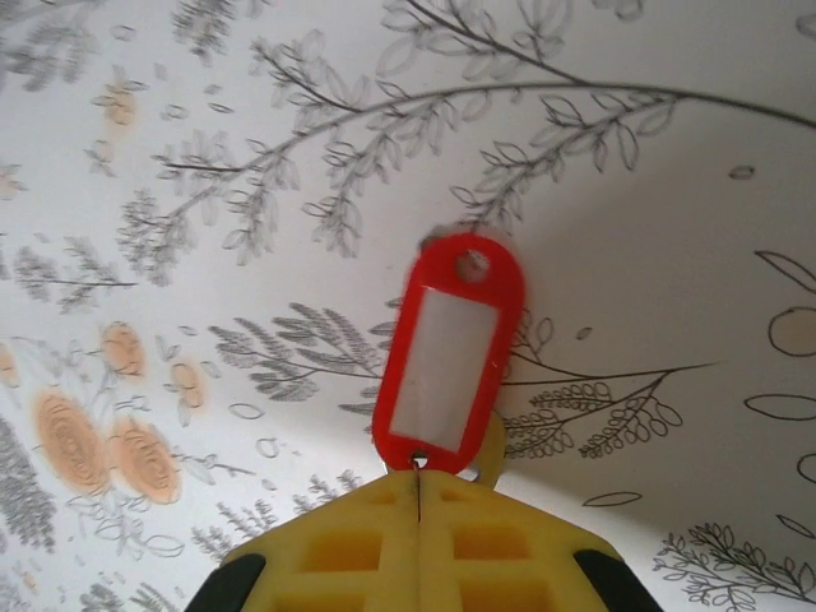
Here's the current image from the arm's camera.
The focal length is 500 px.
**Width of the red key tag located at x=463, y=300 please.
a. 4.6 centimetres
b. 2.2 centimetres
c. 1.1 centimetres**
b. 2.2 centimetres

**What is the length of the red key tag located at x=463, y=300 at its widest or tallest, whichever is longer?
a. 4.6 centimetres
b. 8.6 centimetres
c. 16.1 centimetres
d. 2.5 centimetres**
a. 4.6 centimetres

